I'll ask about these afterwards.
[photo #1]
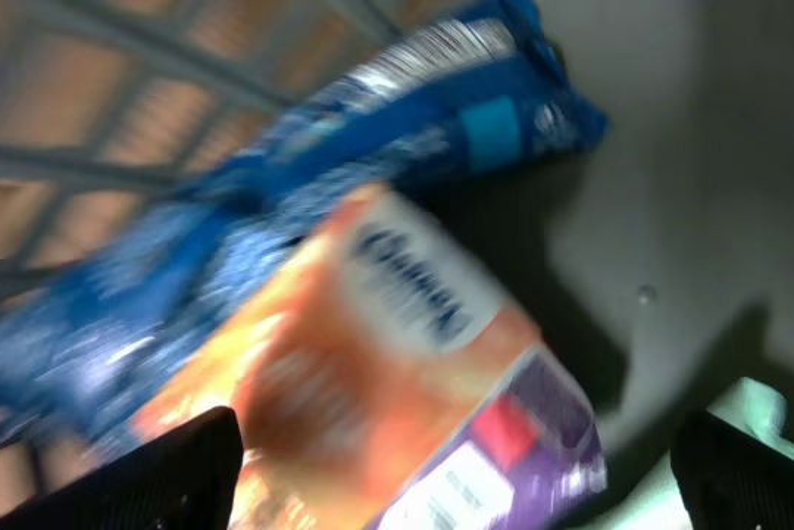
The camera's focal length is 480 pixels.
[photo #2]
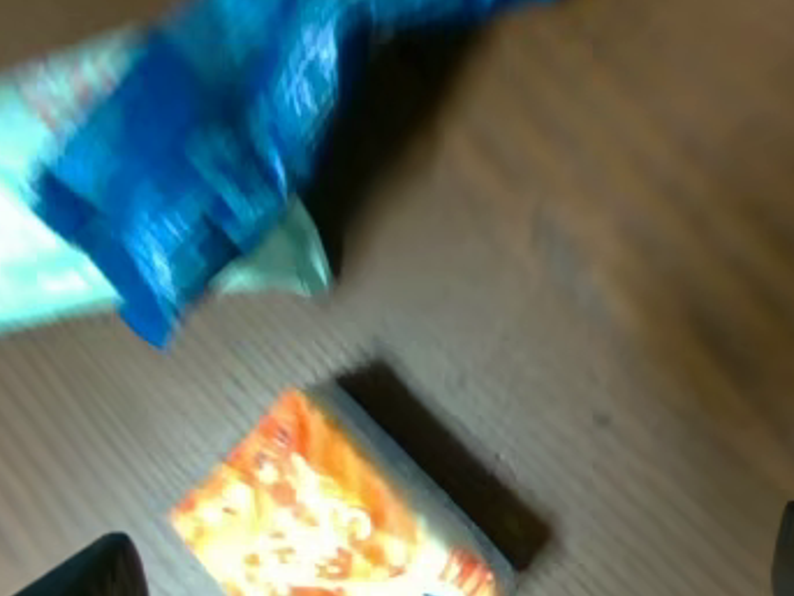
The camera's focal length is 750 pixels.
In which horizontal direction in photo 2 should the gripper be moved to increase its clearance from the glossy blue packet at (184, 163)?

Right.

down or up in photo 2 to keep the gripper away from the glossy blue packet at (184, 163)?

Down.

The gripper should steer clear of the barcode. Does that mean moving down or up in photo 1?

Down.

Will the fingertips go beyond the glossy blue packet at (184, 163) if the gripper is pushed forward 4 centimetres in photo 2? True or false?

False.

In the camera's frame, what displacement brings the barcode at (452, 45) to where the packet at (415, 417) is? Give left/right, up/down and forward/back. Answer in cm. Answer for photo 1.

Left: 0.8 centimetres / down: 9.2 centimetres / back: 2.5 centimetres.

